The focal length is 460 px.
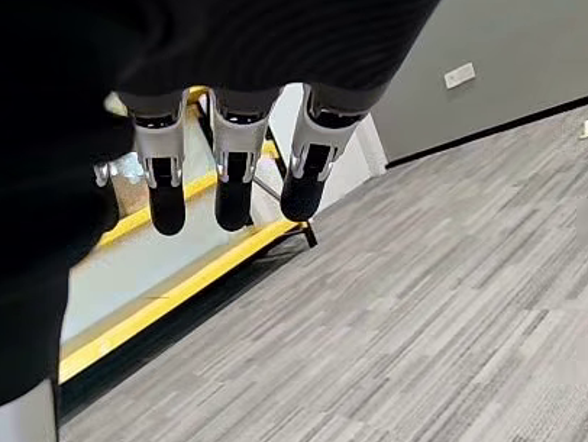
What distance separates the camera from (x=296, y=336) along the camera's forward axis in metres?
1.302

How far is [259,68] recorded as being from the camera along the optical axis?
0.081 metres

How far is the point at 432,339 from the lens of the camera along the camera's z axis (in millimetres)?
1046

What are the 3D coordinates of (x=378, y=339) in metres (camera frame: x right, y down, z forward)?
(0.200, 0.286, 1.123)

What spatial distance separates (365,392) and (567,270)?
1.747 ft

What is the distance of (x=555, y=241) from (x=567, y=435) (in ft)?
2.225

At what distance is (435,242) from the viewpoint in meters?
1.577

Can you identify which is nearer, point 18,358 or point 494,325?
point 18,358

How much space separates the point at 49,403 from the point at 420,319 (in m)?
1.155

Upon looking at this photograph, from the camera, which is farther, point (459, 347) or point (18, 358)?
point (459, 347)

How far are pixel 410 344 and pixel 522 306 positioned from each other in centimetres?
23.1

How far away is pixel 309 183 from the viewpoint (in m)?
0.178

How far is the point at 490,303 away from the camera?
43.66 inches

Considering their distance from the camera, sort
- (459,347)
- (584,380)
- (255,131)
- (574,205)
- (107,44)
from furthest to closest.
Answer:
(574,205) → (459,347) → (584,380) → (255,131) → (107,44)

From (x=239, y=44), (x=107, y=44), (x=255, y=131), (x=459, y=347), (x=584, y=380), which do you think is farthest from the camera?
(x=459, y=347)

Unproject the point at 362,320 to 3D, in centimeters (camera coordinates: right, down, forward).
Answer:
(18.1, 26.7, 124.6)

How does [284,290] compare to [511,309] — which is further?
[284,290]

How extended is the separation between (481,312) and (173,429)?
2.535 ft

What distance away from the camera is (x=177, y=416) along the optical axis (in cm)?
111.4

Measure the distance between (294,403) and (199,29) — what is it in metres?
1.021

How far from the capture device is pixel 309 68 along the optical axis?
0.274 feet

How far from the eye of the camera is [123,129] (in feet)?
0.195

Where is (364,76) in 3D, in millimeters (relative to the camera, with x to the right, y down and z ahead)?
(12, -25, 89)
